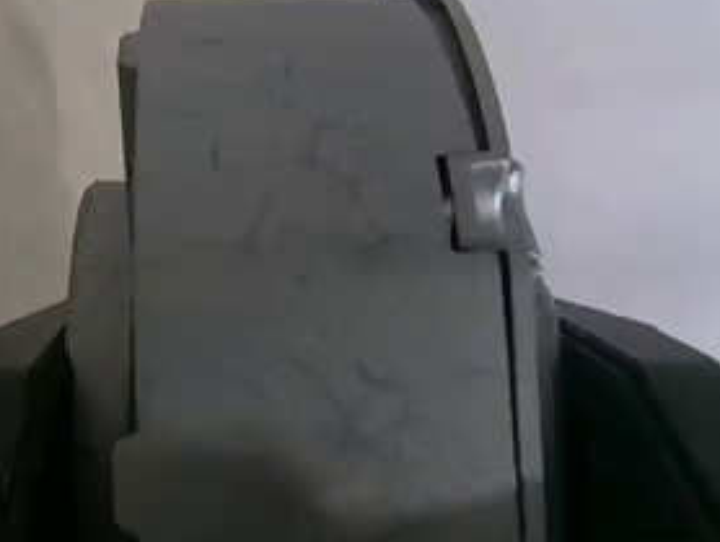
Estimate depth: the spot at pixel (356,117). [cm]
8.9

From where this photo was taken, how far away is the spot at pixel (198,123), in cm?
8.8

What's the distance to the spot at pixel (340,379) from the camera position, in cm?
7.6

What's the distance between the grey motor housing located at (301,470) and the spot at pixel (58,392), in cm?
2.2

how far between the spot at pixel (519,247) and the spot at pixel (405,234)
[cm]
0.9

Can you measure the spot at pixel (547,296) to the spot at pixel (356,117), in cm?
2.2

How far away does the grey motor housing located at (301,470) sit from the point where this was shot, in cm?
7.3

How far away from the viewer does the spot at pixel (547,296) sit, in cm?
8.3

